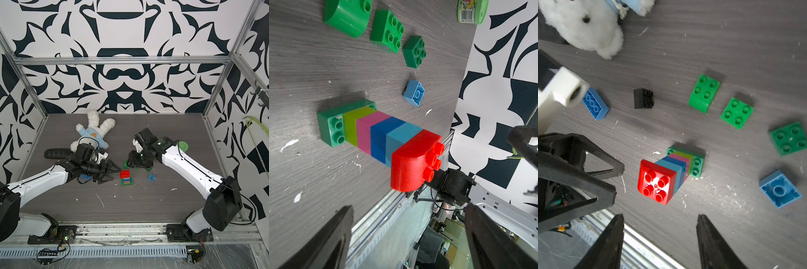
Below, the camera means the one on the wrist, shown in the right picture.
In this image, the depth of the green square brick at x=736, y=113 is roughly 21 cm.
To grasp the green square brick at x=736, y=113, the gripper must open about 3 cm.
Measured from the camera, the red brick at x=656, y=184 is 17 cm away.
